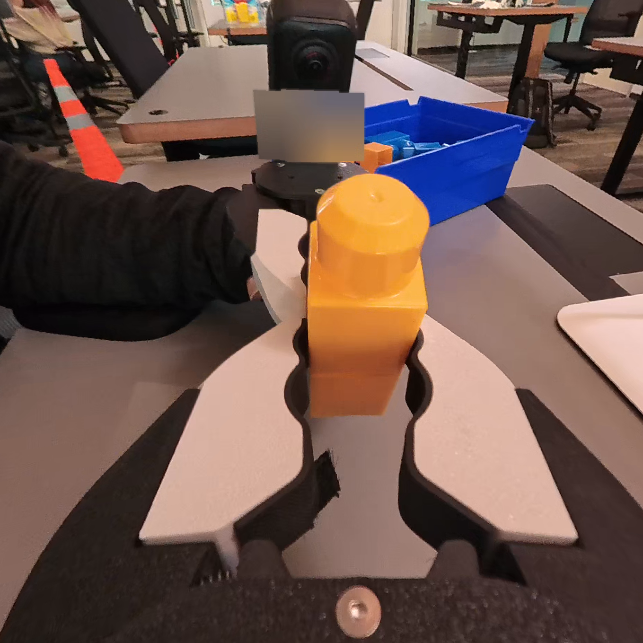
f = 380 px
Prompt: Let me know the depth of pixel [234, 270].
Response: ~32.6 cm

Prompt: Let me know the depth of pixel [469, 357].
Response: ~10.1 cm

Prompt: Let me know the depth of pixel [594, 66].
Response: ~295.2 cm

